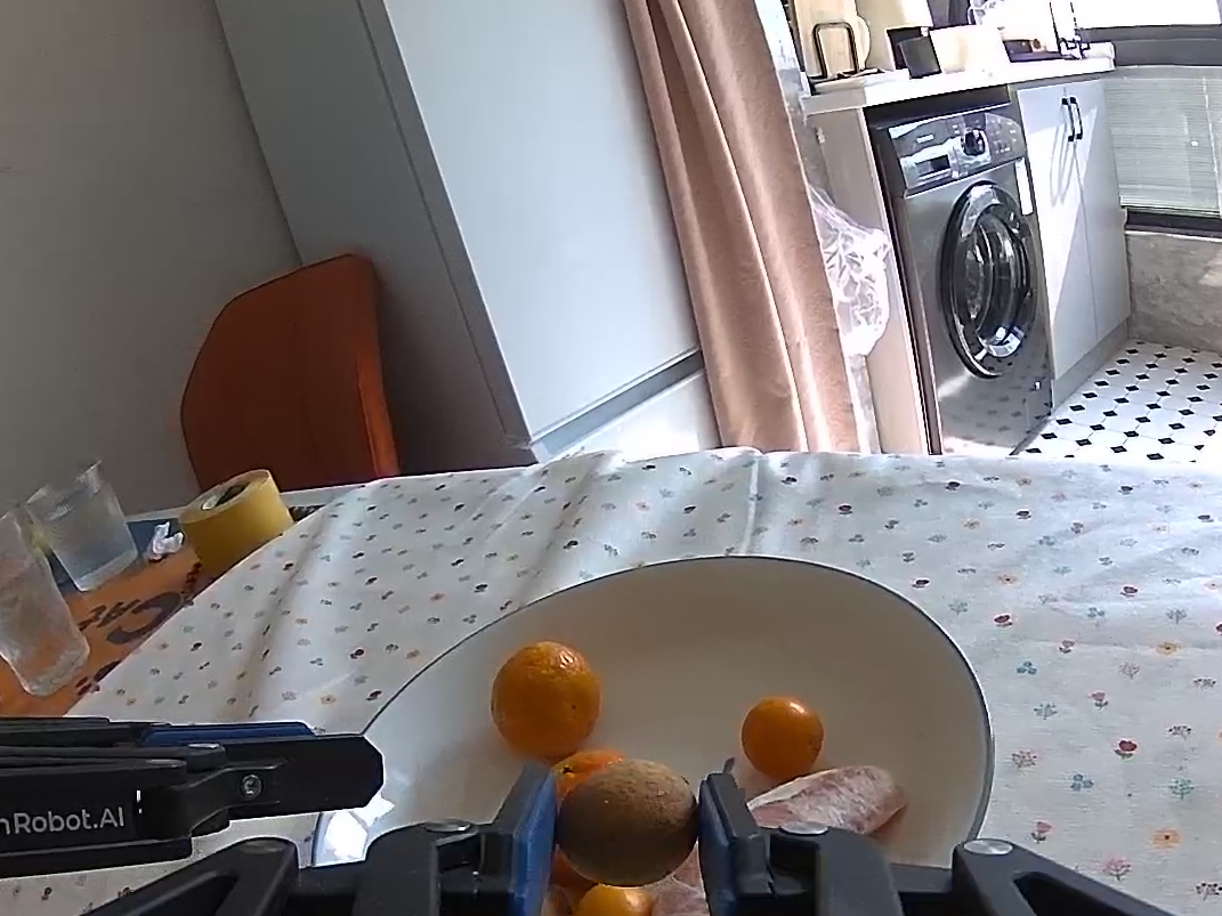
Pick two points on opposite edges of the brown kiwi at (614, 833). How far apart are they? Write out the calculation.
Actual size ≈ 2.2 cm
Edge pixels: (569, 860), (691, 789)
Size in pixels = √((691 − 569)² + (860 − 789)²) = 141 px
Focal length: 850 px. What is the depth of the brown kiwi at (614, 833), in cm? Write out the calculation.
Depth = focal length × actual size / size in pixels = 850 × 2.2 / 141 = 13.3 cm
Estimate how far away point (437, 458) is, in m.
1.232
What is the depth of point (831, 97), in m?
1.307
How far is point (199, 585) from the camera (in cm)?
57.8
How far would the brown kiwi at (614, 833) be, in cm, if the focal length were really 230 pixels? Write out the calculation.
Depth = focal length × actual size / size in pixels = 230 × 2.2 / 141 = 3.6 cm
